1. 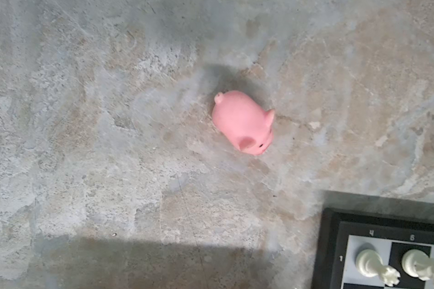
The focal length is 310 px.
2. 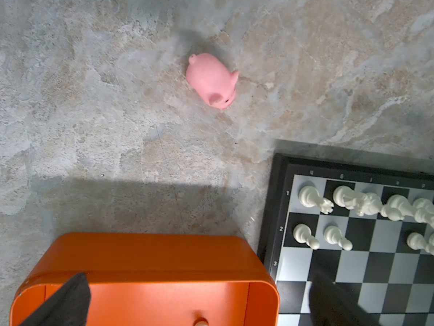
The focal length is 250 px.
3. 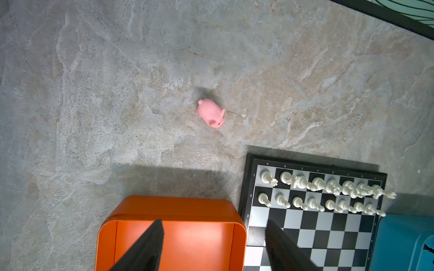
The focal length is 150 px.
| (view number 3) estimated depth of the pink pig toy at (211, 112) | 22 centimetres |
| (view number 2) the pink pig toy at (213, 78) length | 4 centimetres |
